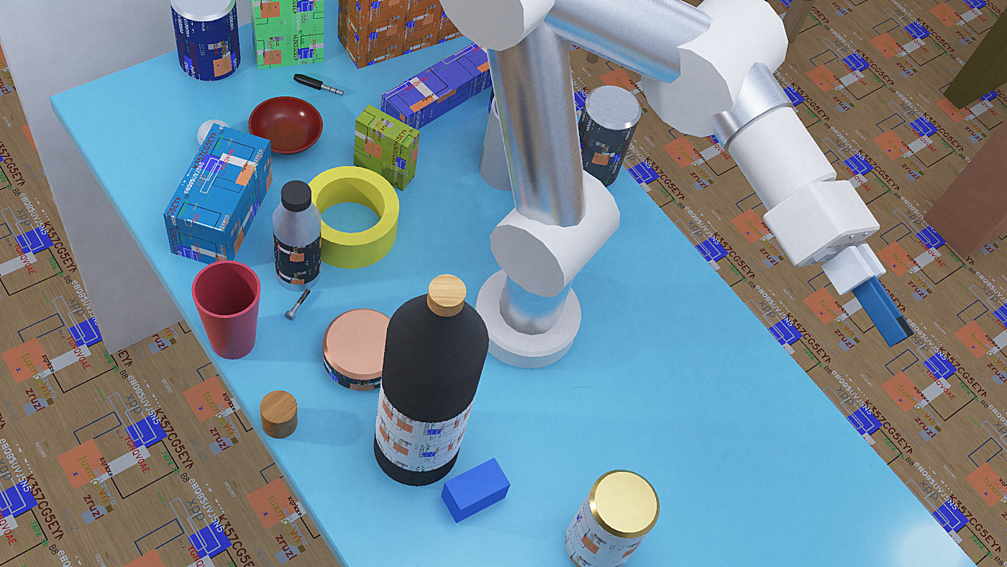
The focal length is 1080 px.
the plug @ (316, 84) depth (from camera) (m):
1.33
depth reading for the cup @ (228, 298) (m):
1.12
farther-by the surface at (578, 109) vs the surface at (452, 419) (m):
1.54
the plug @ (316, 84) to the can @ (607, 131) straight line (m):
0.37
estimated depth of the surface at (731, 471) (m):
1.15
